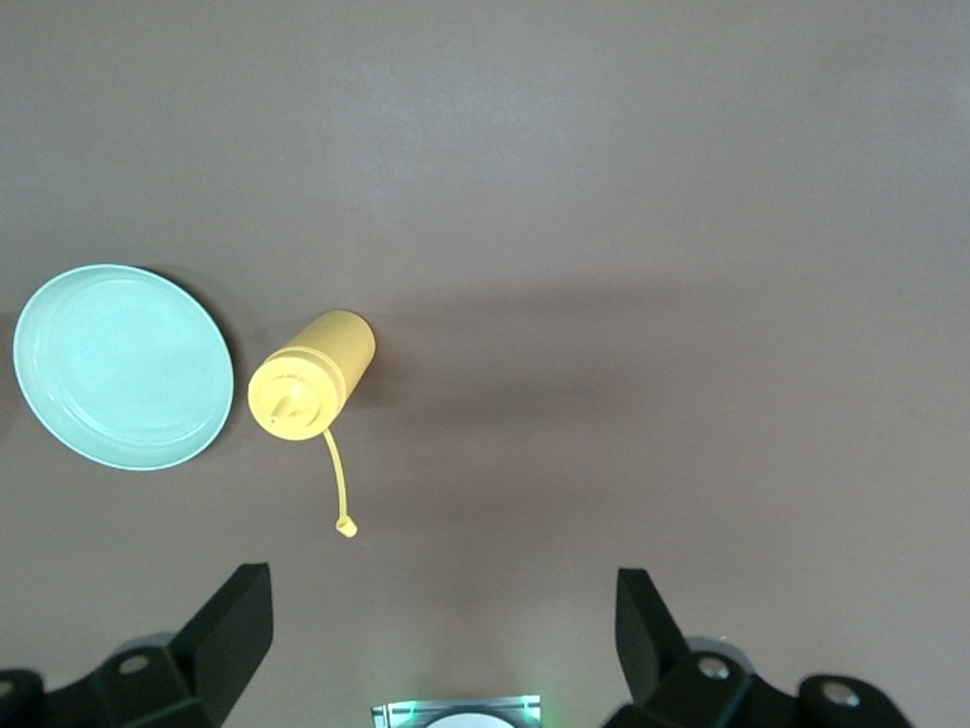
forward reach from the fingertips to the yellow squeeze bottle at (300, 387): 23.5 centimeters
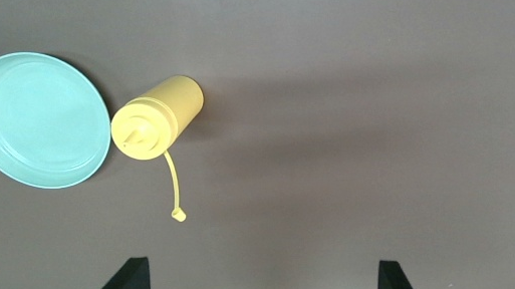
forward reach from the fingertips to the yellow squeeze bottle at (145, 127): 23.4 centimeters
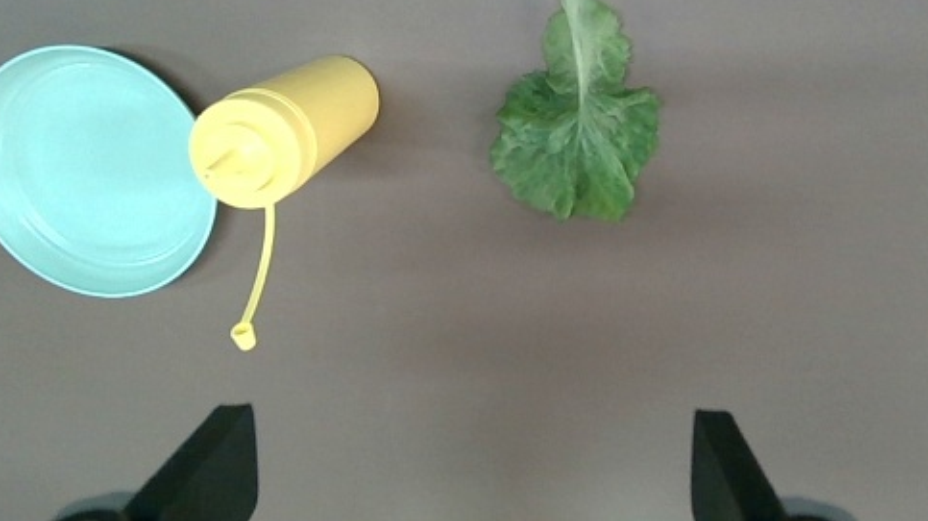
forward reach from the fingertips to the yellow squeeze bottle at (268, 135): 23.6 centimeters
